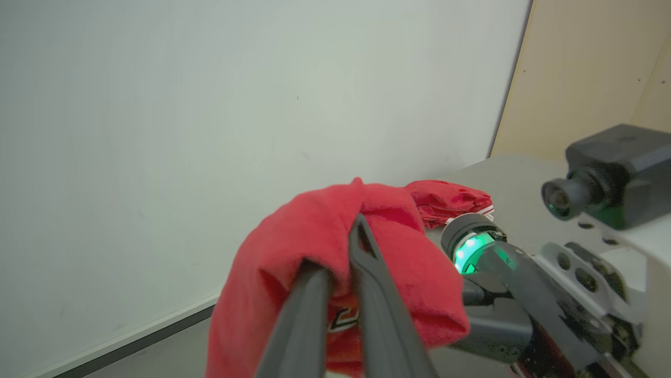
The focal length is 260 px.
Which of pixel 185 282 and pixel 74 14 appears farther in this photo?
pixel 185 282

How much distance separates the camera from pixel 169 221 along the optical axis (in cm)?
59.4

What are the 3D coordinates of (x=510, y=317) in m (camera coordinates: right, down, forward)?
(0.081, 0.055, 0.116)

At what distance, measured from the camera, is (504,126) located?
1484 millimetres

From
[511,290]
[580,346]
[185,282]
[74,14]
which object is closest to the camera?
[580,346]

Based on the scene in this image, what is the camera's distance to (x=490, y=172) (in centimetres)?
84.7

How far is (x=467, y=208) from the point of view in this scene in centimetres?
54.1

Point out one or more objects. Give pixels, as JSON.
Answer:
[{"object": "red cloth", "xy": [293, 247]}]

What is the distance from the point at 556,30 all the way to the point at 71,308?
2.09 m

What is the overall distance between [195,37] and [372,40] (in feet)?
1.65

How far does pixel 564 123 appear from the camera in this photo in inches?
49.13

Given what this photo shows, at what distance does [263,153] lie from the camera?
68.5 centimetres

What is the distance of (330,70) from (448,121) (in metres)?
0.72

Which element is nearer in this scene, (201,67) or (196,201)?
(201,67)

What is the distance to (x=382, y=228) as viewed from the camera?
0.11 metres

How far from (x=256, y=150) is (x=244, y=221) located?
0.663ft

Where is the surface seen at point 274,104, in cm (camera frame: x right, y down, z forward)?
(-15.9, -24.9, 65.2)

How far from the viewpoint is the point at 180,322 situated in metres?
0.69
